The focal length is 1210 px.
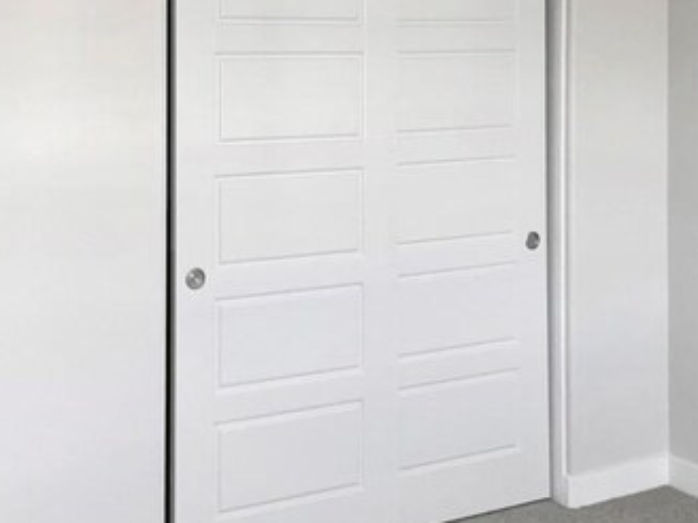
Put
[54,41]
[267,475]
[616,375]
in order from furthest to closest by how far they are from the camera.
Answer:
1. [616,375]
2. [267,475]
3. [54,41]

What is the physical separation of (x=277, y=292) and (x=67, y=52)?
93 centimetres

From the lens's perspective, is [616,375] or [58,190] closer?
[58,190]

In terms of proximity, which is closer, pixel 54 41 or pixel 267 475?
pixel 54 41

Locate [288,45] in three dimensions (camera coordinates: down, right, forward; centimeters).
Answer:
(-61, -17, 343)

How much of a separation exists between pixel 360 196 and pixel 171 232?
0.61 metres

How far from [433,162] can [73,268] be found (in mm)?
1270

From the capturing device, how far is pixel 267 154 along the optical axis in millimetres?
3421

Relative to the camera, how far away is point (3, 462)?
303 cm

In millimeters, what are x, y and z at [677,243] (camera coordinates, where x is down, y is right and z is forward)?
(-63, 1124, 4243)

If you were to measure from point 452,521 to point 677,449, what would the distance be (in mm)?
913

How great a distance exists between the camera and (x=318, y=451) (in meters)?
3.62

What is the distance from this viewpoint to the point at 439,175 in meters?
3.84

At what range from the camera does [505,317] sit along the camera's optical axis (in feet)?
13.3

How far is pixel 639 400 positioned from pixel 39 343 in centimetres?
219

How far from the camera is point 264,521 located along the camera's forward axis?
353cm

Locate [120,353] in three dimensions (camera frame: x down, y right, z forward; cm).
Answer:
(24, -60, 317)

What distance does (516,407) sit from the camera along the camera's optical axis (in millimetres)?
4100

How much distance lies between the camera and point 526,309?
409 centimetres

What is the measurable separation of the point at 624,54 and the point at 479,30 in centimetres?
55

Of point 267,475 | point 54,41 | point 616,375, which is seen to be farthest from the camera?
point 616,375

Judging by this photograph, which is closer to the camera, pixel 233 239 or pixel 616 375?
pixel 233 239

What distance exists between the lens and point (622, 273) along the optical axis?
419cm
